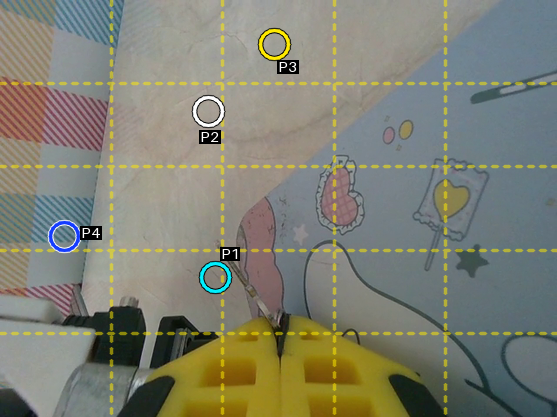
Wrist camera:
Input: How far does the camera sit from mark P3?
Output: 0.23 metres
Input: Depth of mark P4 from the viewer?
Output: 0.61 metres
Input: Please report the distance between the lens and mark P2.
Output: 0.29 metres
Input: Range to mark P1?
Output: 0.27 metres
